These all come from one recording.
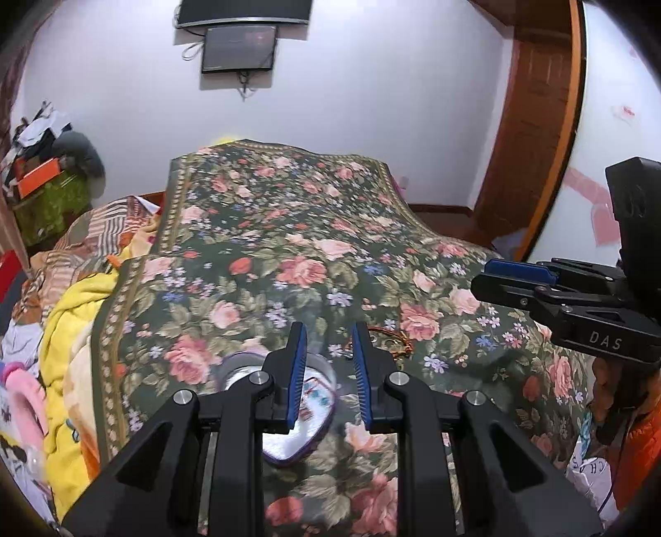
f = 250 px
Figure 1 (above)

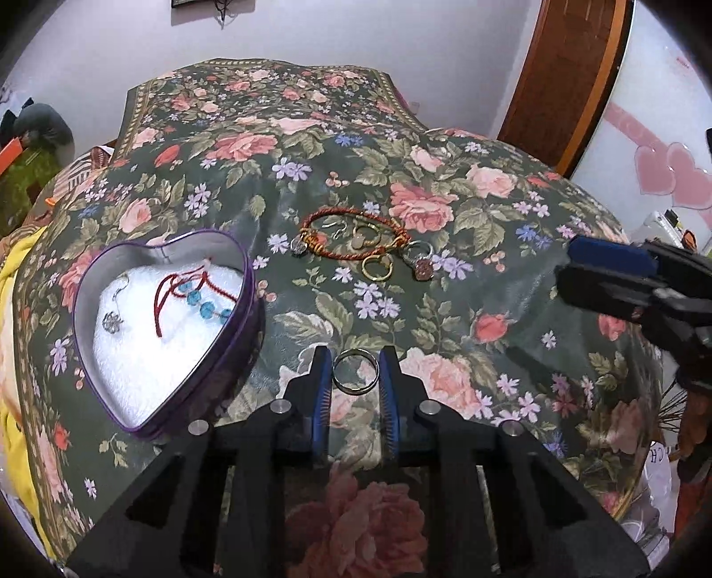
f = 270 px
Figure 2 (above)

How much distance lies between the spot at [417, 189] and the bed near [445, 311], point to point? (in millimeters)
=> approximately 116 millimetres
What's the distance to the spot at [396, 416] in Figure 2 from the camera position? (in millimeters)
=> approximately 76 millimetres
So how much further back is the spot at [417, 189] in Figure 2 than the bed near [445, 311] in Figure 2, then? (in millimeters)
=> approximately 62 millimetres
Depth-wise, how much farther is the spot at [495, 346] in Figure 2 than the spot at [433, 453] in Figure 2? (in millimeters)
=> approximately 74 millimetres
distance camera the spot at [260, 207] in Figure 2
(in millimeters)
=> approximately 173 millimetres
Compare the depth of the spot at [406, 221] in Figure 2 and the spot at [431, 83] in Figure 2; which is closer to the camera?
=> the spot at [406, 221] in Figure 2
